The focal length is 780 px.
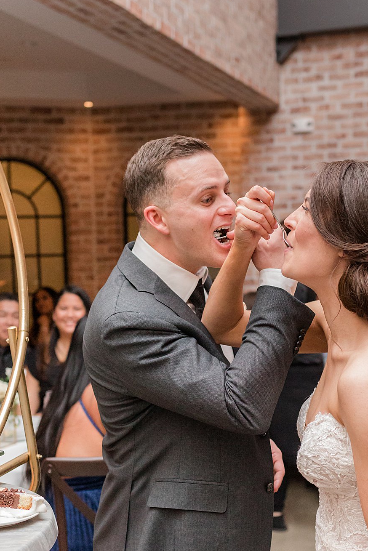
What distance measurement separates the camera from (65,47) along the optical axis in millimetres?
6524

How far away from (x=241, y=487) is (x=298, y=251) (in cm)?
51

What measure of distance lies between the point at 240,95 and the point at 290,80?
85 cm

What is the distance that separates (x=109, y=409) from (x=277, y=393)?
381mm

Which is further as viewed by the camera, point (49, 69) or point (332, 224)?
point (49, 69)

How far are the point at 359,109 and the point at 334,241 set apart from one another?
6791 millimetres

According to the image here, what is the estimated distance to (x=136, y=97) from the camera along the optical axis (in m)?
8.52

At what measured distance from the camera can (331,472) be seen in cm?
152

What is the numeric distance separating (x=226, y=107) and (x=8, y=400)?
7388mm

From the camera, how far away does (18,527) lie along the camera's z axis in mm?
1253

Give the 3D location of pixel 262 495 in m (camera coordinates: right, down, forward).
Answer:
(0.17, 0.48, 1.66)

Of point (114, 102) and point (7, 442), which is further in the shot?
point (114, 102)

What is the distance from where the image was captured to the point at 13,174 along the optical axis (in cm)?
905

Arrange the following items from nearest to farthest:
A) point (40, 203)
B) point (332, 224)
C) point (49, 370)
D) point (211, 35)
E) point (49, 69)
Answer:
point (332, 224) < point (49, 370) < point (211, 35) < point (49, 69) < point (40, 203)

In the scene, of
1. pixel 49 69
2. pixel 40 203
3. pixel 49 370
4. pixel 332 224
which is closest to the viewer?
pixel 332 224

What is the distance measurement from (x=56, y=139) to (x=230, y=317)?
300 inches

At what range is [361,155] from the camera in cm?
795

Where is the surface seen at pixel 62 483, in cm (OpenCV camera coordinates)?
(-44, 75, 276)

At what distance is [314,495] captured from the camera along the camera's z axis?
5471 mm

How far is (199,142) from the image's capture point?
5.71 feet

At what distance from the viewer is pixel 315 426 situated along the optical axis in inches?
61.5

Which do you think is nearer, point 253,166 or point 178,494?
point 178,494

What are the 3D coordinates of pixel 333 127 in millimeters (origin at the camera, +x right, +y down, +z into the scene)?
(1516, -1484, 8018)
